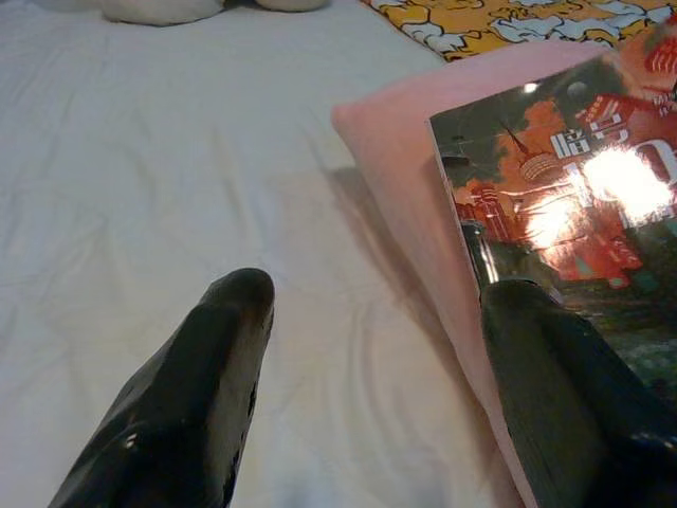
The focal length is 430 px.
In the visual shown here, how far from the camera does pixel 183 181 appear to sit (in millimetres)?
445

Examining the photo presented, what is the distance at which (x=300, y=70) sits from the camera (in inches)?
27.03

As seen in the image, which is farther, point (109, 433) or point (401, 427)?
point (401, 427)

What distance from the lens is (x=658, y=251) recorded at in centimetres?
18.5

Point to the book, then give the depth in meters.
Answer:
(570,202), 0.205 meters

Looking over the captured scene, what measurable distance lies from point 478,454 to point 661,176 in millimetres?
170

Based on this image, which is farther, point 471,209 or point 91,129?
point 91,129

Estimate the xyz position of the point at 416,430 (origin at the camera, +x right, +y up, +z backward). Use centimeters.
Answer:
(4.4, -10.1, -25.4)

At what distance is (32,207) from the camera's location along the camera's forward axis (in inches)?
16.08

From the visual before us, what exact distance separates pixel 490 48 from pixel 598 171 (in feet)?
2.06

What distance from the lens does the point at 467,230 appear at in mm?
217

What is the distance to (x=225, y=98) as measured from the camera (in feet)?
1.97

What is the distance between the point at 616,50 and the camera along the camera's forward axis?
226 millimetres

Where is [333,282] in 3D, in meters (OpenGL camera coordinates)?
(-0.006, -0.019, -0.343)

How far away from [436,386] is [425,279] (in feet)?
0.22

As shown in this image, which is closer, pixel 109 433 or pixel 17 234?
pixel 109 433

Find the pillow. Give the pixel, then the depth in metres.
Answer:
(401, 138), 0.320 metres

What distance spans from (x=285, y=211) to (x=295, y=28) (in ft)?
1.98

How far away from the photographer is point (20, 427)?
0.816 ft
